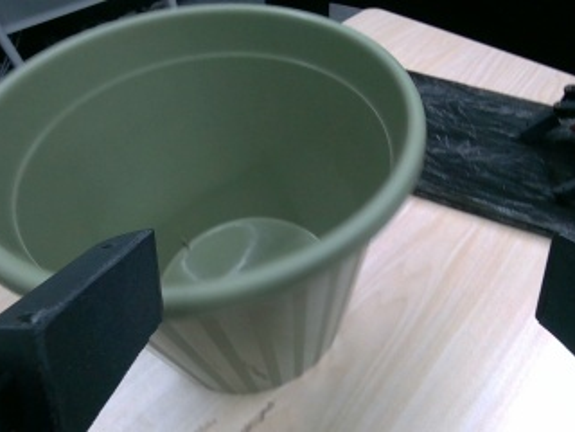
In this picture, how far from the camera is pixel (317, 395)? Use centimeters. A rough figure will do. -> Pixel (317, 395) sits about 29 centimeters away.
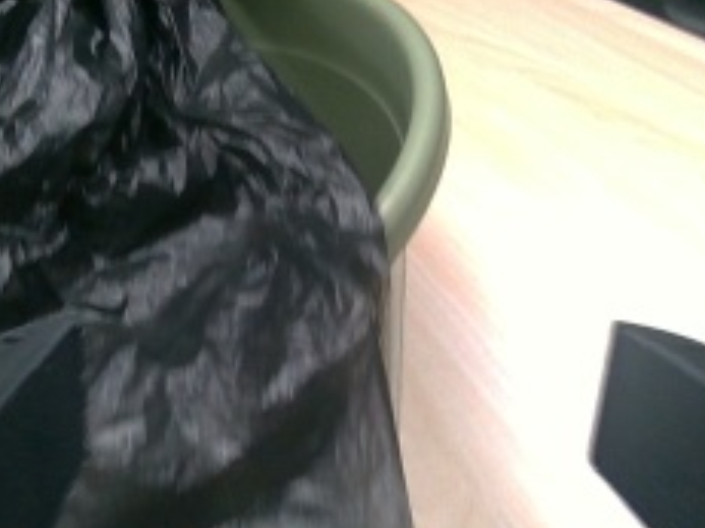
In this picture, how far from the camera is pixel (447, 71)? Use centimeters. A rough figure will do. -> Pixel (447, 71) sits about 54 centimeters away.
